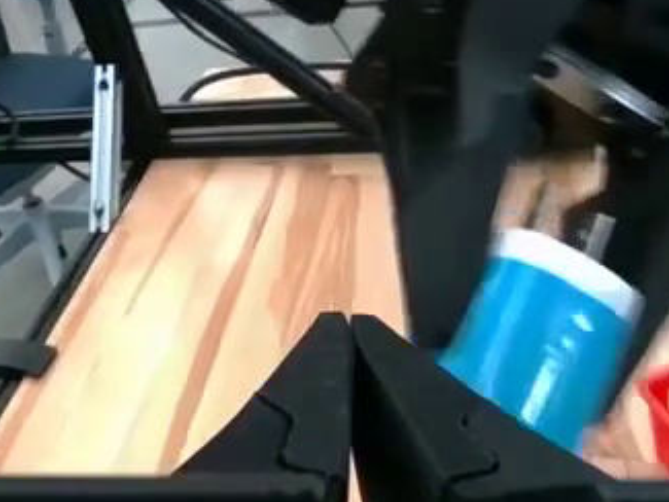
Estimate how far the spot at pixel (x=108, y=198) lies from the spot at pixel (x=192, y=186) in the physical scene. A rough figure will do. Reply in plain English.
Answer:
About 8 centimetres.
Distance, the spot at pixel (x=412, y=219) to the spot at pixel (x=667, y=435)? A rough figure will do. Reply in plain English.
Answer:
Estimated: 27 centimetres.
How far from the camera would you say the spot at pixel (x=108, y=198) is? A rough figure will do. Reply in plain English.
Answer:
Somewhere near 59 centimetres.
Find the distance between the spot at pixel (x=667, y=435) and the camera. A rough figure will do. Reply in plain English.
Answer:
It's about 34 centimetres away.
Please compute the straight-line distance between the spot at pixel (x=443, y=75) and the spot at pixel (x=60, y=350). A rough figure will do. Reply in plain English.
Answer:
Looks like 43 centimetres.
